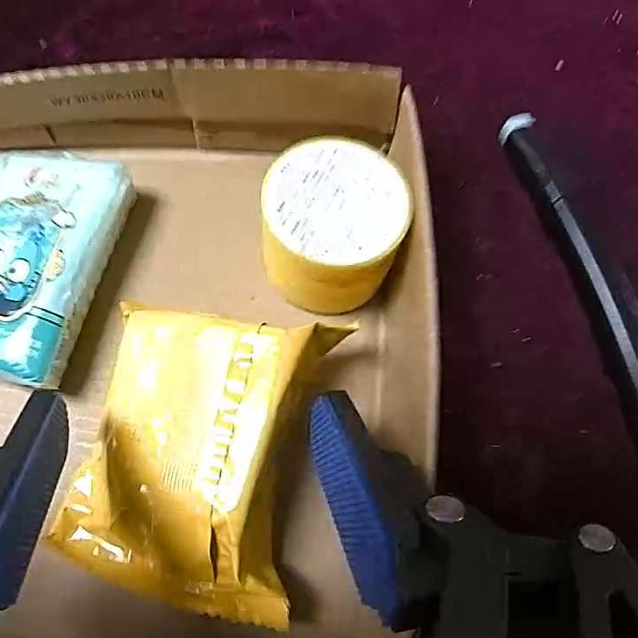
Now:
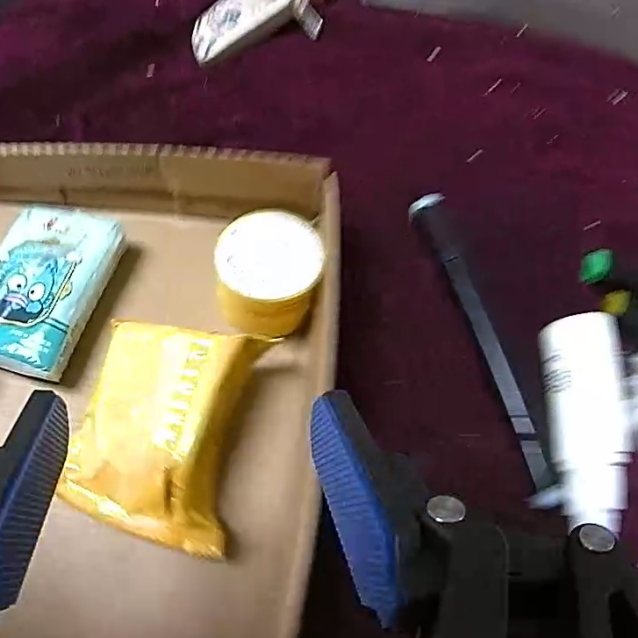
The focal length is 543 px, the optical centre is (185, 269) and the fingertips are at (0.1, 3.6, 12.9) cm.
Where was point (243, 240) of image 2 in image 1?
[298, 180]
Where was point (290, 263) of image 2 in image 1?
[366, 210]
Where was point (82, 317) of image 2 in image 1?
[81, 300]
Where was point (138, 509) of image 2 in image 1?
[174, 569]
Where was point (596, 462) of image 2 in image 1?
out of view
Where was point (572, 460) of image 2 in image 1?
out of view
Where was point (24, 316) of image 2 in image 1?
[3, 306]
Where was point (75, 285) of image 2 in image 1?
[69, 258]
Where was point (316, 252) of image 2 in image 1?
[400, 193]
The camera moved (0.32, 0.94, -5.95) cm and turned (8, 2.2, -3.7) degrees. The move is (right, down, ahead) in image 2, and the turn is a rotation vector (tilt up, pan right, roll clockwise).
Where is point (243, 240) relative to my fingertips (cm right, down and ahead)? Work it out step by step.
In image 1: (298, 180)
Lens distortion: small
Without the rotation = (298, 180) rotated by (-8, -2.2, 3.7) degrees = (278, 264)
Disparity in x = 278 - 243 = 35 px
Pixels from centre = 278 - 185 = 93 px
Depth = (focal length × move right - pixels from centre × move ahead) / disparity = (543 × 0.32 - 93 × (-5.95)) / 35 = (173.76 - (-553.35)) / 35 = 727.11 / 35 = 20.8 cm
Right of the camera = (x - centre x) × depth / focal length = (243 - 185) × 20.8 / 543 = 2.2 cm
Down from the camera = (y - centre y) × depth / focal length = (240 - 269) × 20.8 / 543 = -1.1 cm
Offset = (right, down, depth) - fingertips = (2.2, -1.1, 20.8) - (0.1, 3.6, 12.9) = (2.1, -4.7, 7.9) cm
Is that point where the fingertips would close? no
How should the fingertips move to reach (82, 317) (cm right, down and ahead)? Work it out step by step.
In image 1: (81, 300)
Lens distortion: small
Without the rotation = (81, 300) rotated by (-8, -2.2, 3.7) degrees = (53, 370)
Disparity in y = 370 - 317 = 53 px
Pixels from centre = 370 - 269 = 101 px
Depth = (focal length × move down - pixels from centre × move ahead) / disparity = (543 × 0.94 - 101 × (-5.95)) / 53 = (510.42 - (-600.95)) / 53 = 1111.37 / 53 = 21.0 cm
Right of the camera = (x - centre x) × depth / focal length = (82 - 185) × 21.0 / 543 = -4.0 cm
Down from the camera = (y - centre y) × depth / focal length = (317 - 269) × 21.0 / 543 = 1.9 cm
Offset = (right, down, depth) - fingertips = (-4.0, 1.9, 21.0) - (0.1, 3.6, 12.9) = (-4.1, -1.7, 8.1) cm
Is that point where the fingertips would close? no
